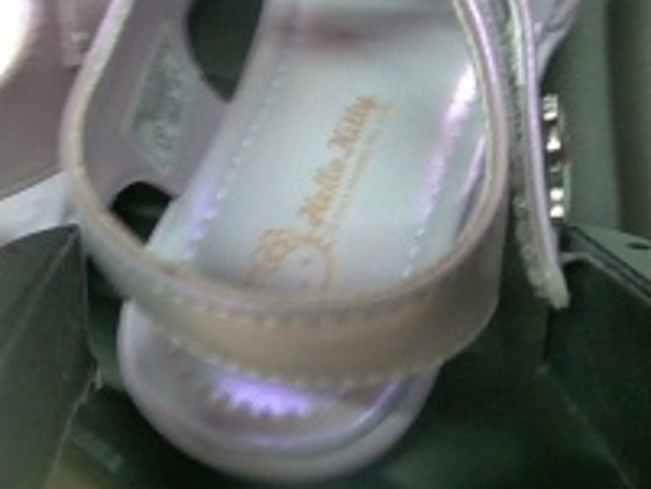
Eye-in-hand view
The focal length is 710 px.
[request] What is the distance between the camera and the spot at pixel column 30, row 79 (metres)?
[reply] around 0.090 metres
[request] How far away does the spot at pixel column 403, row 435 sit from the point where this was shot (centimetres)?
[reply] around 11.8 centimetres
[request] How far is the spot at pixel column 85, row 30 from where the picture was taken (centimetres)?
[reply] around 8.9 centimetres
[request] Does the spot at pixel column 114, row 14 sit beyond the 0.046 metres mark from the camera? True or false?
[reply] true
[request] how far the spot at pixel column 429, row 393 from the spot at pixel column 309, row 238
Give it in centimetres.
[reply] around 3.6 centimetres
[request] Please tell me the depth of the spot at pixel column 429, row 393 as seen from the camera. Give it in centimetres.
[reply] around 12.0 centimetres
